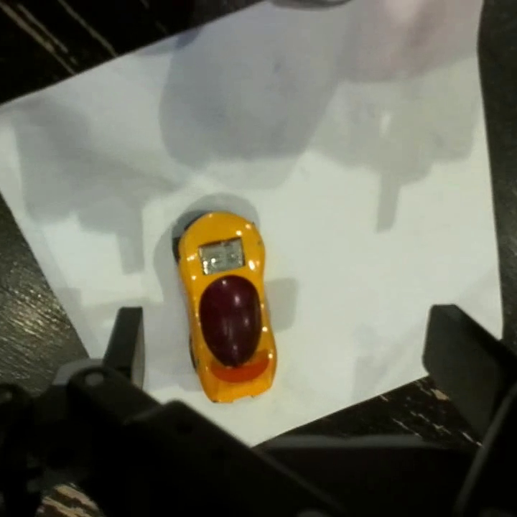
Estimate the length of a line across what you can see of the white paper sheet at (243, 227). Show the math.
Actual size ≈ 16.7 cm
Edge pixels: (59, 300), (485, 132)
Size in the image = √((485 − 59)² + (300 − 132)²) = 458 px
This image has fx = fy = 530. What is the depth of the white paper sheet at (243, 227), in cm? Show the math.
Distance from the camera = focal length × actual size / size in the image = 530 × 16.7 / 458 = 19.3 cm
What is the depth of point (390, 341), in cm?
22.3
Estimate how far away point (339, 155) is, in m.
0.19
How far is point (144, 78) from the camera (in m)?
0.16
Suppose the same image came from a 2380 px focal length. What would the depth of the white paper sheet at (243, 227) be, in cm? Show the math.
Distance from the camera = focal length × actual size / size in the image = 2380 × 16.7 / 458 = 86.8 cm
